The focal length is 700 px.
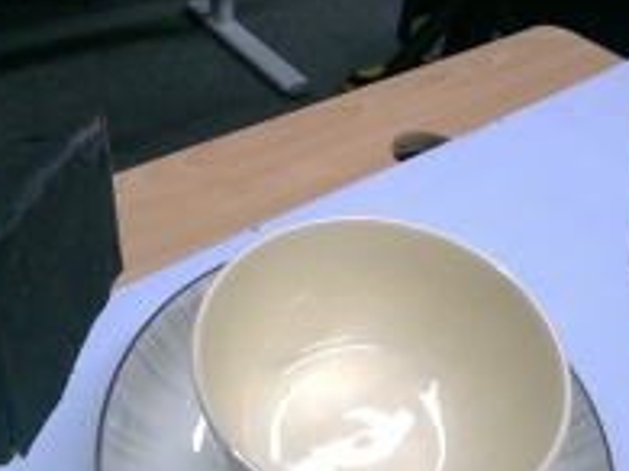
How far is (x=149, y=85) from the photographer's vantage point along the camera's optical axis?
1.655 m

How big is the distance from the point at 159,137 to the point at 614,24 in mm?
929

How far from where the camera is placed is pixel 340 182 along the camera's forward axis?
1.414 feet

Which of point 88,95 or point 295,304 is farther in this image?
point 88,95

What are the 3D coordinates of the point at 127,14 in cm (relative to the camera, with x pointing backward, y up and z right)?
(-192.0, 61.8, -52.1)

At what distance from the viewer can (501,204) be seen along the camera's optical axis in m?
0.403

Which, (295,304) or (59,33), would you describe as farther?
(59,33)

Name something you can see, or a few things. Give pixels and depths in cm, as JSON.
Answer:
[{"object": "bowl", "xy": [379, 372], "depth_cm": 29.8}]

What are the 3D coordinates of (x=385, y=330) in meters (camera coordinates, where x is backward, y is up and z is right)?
(-0.297, -0.040, 0.030)

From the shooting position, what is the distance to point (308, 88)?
167.8 cm

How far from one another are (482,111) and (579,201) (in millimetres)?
122

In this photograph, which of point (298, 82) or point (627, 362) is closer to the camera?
point (627, 362)

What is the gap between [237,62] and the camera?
5.814 ft

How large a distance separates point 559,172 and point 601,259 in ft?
0.252

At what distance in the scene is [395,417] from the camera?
11.19 inches

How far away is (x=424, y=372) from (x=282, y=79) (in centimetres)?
145.8

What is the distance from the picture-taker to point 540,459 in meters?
0.204

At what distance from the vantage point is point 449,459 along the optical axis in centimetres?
27.0
